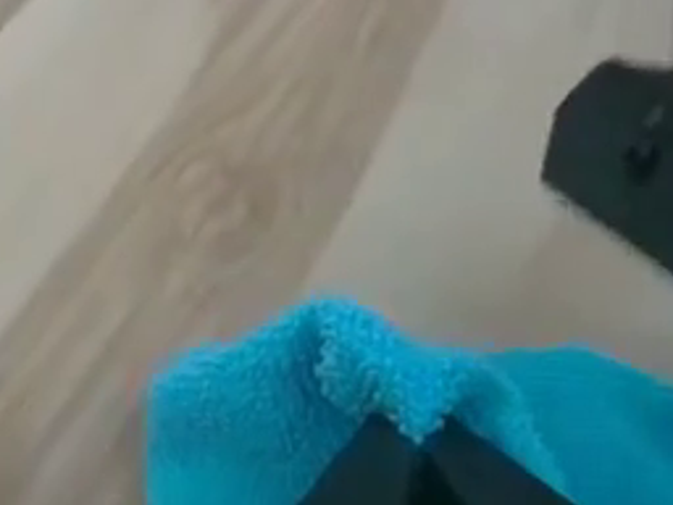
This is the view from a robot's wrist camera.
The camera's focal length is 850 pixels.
Input: distance from camera to the spot at pixel <608, 35>? Reply in plain English.
Output: About 23.7 centimeters.
Input: how far is the spot at pixel <1, 319> from the spot at pixel <90, 230> in real life
Reply in plain English.
Output: roughly 2.6 centimeters
Input: For this image, is the camera closer to the spot at pixel <1, 319> or not, when compared with the spot at pixel <624, 348>?
Output: Yes.
Input: Estimate how far from the lens the spot at pixel <442, 311> is. Reply in plain English.
Output: Depth: 18.5 centimeters.
Input: What's the depth of the spot at pixel <90, 230> in this frame? Reply in plain English.
Output: Somewhere near 17.6 centimeters.
Input: Is the spot at pixel <98, 240> or the spot at pixel <666, 101> the nearer one? Reply in plain English.
Output: Going with the spot at pixel <666, 101>.
Input: Measure how far the spot at pixel <442, 311> and the spot at pixel <666, 101> are from each other. Reply in plain English.
Output: Estimated: 7.7 centimeters.
Input: Give the 3D distance separating the spot at pixel <98, 240> and the spot at pixel <624, 348>. Reply in plain English.
Output: Straight line: 11.6 centimeters.
